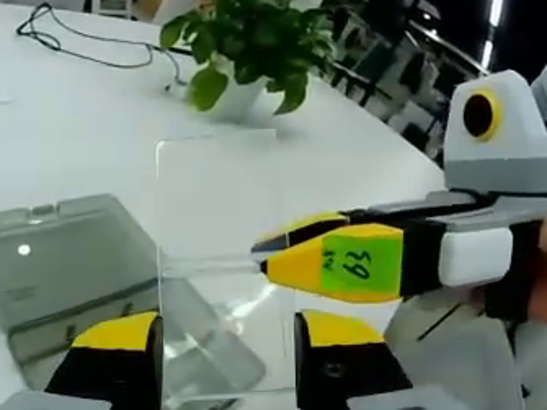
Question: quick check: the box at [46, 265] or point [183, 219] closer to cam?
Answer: I'd say point [183, 219].

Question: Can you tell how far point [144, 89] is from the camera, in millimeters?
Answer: 631 millimeters from the camera.

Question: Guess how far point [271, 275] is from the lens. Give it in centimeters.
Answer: Approximately 12.3 centimeters.

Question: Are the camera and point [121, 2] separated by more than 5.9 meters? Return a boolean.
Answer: False

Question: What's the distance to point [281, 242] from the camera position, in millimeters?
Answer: The camera is 137 millimeters from point [281, 242].

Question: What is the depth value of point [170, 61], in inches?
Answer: 33.2 inches from the camera.

